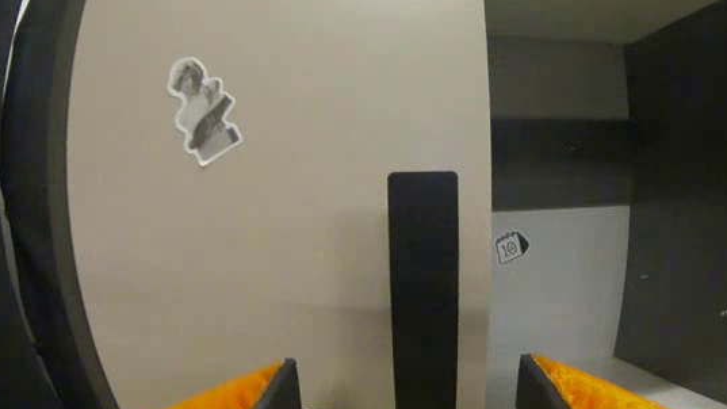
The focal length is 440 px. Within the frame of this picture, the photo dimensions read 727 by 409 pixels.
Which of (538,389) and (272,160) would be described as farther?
(272,160)

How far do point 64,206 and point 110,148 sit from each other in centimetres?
5.7

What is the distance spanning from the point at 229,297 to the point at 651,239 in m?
0.420

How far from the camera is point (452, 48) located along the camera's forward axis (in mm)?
208

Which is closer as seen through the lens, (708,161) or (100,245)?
(100,245)

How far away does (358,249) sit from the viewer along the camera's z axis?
22.2 centimetres

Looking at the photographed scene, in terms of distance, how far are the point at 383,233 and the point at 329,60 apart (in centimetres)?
10.5

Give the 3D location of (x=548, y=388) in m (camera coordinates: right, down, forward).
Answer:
(0.058, 0.069, 0.121)

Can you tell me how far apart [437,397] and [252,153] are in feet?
0.577

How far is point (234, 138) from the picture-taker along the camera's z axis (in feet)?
0.715

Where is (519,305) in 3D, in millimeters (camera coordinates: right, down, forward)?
(183, 140, 483)

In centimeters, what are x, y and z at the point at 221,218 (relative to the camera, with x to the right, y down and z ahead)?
(-7.6, 0.9, 22.3)

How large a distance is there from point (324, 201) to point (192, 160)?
76 millimetres

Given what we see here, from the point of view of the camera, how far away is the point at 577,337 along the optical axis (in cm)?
47.7

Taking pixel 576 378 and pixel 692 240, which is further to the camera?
pixel 692 240

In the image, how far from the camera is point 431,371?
211mm

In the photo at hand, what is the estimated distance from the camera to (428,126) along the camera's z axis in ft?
0.701

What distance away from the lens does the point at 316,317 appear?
0.228 m

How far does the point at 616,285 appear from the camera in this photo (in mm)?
463

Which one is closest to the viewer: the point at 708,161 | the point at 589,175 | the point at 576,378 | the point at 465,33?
the point at 576,378

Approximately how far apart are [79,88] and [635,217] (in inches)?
21.54

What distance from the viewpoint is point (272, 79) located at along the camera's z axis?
0.701 ft

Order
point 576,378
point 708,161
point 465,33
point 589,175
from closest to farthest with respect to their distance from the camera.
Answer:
point 576,378 → point 465,33 → point 708,161 → point 589,175
